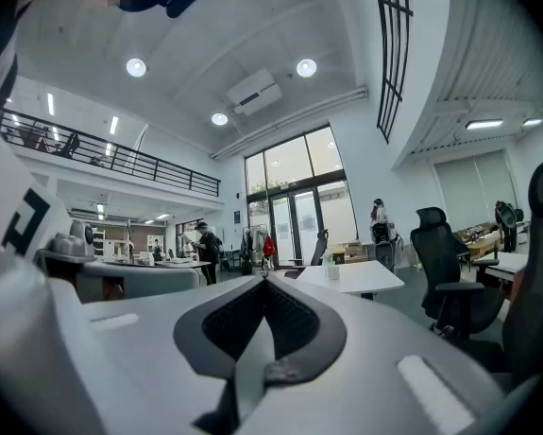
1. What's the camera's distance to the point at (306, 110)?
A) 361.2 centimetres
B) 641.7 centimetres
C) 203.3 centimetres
A
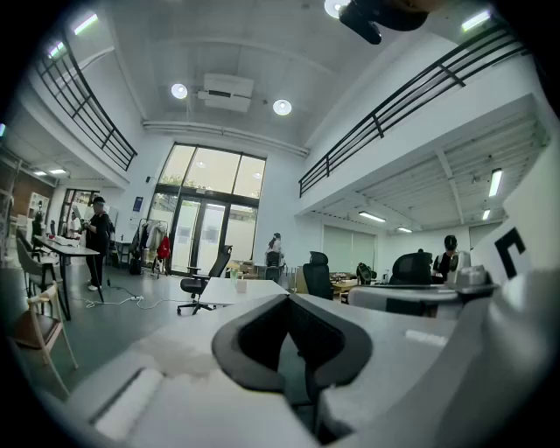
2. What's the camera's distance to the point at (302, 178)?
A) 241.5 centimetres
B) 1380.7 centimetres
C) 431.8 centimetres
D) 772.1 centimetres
C
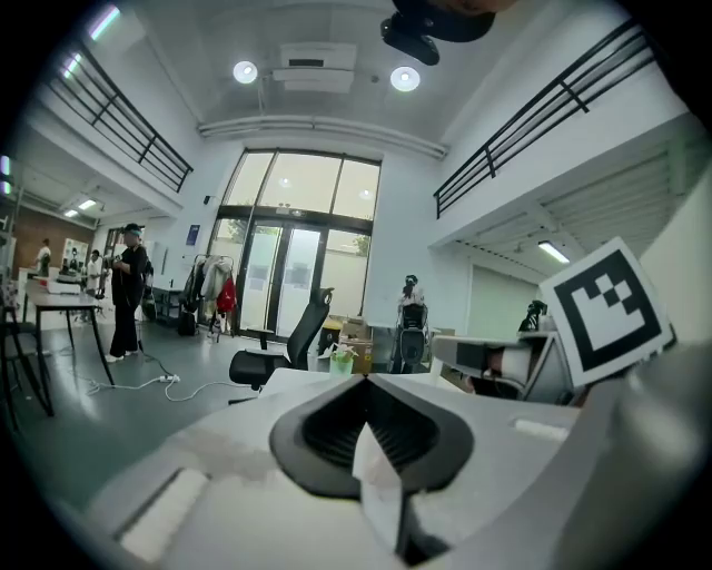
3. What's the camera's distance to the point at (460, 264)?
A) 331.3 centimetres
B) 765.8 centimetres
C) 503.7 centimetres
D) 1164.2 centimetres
A
